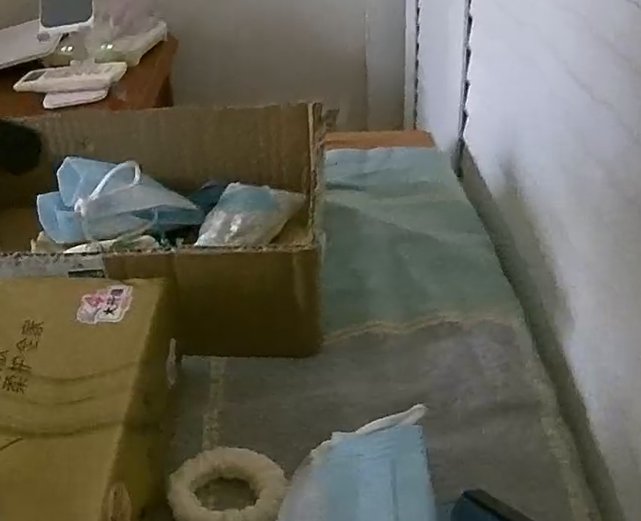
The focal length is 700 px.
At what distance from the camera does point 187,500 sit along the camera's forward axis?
9.90 inches

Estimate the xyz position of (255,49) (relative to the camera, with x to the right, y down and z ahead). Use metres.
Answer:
(-0.090, -0.314, 1.020)

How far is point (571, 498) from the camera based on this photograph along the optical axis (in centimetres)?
26.2

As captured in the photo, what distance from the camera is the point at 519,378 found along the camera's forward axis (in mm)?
311

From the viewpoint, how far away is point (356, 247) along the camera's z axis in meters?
0.397

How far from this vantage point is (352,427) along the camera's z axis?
290 mm

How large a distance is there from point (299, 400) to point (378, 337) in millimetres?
53

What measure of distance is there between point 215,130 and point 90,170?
81mm

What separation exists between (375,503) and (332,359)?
0.112 meters

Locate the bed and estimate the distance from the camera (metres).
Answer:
(402, 284), 0.369 metres

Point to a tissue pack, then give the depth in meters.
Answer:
(50, 408), 0.226 meters

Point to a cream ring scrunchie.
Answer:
(226, 492)

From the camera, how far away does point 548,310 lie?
0.367 meters

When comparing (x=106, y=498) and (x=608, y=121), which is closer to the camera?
(x=106, y=498)

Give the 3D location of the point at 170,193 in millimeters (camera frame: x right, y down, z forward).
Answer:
(-83, -38, 389)

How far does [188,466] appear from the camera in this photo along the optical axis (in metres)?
0.265

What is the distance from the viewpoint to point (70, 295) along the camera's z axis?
0.277 meters

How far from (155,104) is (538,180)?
0.558 metres

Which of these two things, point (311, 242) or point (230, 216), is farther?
point (230, 216)

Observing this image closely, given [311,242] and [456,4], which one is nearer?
[311,242]
